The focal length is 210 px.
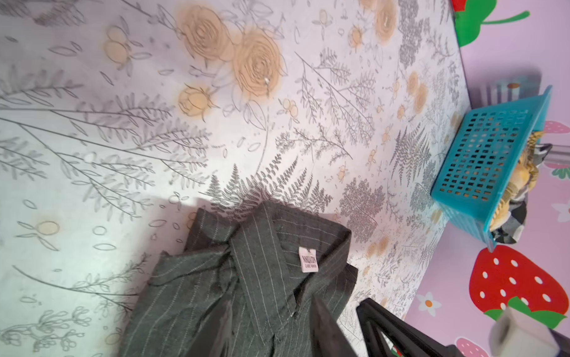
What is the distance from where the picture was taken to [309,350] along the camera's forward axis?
0.244 metres

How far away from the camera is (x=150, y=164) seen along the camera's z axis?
5.04 inches

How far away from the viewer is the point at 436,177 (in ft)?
1.558

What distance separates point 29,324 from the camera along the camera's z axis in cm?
10.7

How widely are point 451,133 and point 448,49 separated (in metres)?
0.175

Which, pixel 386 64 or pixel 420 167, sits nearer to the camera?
pixel 386 64

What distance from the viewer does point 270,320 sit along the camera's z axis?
182mm

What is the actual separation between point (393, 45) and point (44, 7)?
0.972ft

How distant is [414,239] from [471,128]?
0.240 m

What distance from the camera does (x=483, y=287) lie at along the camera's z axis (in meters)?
0.589

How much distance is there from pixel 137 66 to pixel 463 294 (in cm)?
84.9

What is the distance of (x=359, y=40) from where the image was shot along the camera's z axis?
0.219 meters

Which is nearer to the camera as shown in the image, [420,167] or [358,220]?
[358,220]

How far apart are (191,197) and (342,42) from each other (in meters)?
0.188

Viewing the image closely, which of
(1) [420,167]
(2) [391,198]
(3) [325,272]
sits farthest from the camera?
(1) [420,167]

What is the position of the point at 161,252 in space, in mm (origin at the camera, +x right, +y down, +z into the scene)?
(-90, 50, 145)

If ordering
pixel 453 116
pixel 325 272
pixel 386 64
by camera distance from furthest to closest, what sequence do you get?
pixel 453 116
pixel 386 64
pixel 325 272

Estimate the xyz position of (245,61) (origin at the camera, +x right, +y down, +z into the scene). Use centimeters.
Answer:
(-2.9, -7.8, 15.1)

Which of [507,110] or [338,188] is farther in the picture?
[507,110]

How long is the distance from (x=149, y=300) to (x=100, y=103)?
0.111 m

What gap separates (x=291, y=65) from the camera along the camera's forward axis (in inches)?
6.94

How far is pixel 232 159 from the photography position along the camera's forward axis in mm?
163

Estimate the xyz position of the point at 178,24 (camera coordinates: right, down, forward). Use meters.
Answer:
(-0.063, -0.084, 0.121)
